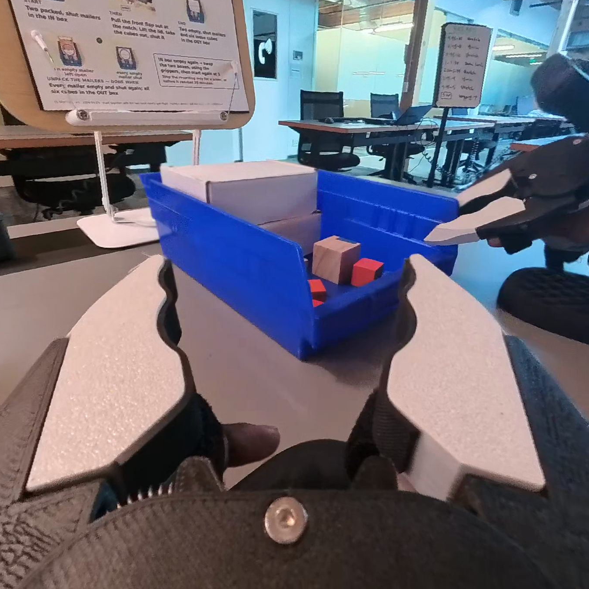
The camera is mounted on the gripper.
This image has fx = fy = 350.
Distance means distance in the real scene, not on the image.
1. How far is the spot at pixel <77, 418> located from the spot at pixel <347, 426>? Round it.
about 19 cm
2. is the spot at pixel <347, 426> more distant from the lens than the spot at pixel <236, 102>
no
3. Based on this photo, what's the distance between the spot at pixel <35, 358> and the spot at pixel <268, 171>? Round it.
about 29 cm
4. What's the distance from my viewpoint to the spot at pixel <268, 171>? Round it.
about 40 cm
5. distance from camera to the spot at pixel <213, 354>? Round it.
about 28 cm
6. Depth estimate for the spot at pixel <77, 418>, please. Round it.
about 7 cm
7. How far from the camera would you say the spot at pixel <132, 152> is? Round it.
about 160 cm
